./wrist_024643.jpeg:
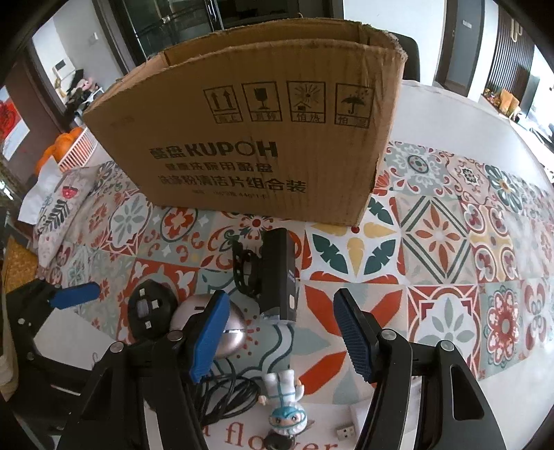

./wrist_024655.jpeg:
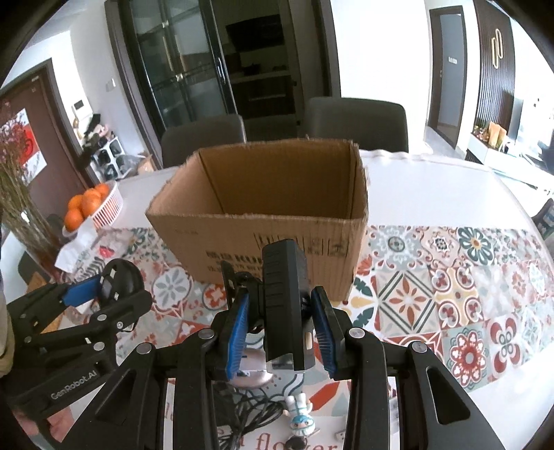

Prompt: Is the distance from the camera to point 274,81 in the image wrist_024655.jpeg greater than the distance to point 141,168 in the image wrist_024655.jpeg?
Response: yes

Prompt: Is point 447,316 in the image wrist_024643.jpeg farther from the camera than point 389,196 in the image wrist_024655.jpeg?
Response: no

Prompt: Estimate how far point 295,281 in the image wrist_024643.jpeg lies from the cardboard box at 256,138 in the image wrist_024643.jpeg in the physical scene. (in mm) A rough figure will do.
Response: 110

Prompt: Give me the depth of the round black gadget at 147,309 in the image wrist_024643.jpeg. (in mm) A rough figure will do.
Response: 144

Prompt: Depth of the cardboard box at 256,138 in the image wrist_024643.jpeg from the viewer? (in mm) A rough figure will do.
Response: 110

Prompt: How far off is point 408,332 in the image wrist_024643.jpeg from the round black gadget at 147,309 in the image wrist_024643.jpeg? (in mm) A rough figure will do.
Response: 212

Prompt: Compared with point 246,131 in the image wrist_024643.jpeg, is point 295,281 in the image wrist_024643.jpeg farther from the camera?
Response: yes

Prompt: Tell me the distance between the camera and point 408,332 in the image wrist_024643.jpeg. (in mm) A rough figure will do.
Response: 135

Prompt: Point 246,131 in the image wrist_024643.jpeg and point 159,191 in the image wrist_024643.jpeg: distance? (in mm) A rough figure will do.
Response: 136

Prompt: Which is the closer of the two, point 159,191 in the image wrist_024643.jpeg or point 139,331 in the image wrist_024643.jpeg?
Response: point 139,331 in the image wrist_024643.jpeg

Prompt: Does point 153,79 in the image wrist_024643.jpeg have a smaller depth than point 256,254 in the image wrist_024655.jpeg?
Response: yes

